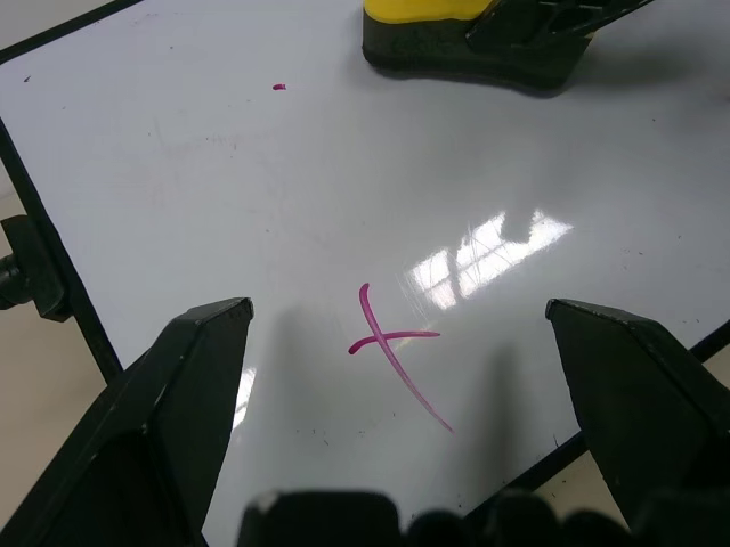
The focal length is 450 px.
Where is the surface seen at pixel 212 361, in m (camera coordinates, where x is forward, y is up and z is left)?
(0.078, -0.015, 0.026)

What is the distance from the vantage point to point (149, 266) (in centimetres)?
12.9

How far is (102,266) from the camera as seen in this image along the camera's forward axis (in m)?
0.128

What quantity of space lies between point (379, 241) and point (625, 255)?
72 mm

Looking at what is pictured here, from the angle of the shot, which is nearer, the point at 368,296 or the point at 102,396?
the point at 102,396

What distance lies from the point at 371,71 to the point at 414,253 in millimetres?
70

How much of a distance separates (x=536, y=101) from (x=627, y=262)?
62mm

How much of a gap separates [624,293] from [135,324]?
13.7 centimetres

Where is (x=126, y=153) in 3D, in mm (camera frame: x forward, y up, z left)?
(143, 40, 77)

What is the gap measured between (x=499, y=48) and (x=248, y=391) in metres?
0.123

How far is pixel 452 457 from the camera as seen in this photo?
11.3 cm

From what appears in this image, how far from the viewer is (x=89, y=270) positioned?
127 mm

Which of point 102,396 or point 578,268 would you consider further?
point 578,268

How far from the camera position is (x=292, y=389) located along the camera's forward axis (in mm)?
119

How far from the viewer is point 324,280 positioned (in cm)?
12.9

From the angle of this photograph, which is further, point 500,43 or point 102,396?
point 500,43

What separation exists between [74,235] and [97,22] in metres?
0.085

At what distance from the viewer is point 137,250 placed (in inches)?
5.15

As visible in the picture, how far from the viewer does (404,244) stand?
5.24 inches

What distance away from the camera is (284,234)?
0.134 meters

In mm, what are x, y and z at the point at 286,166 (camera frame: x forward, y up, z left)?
(143, 35, 25)
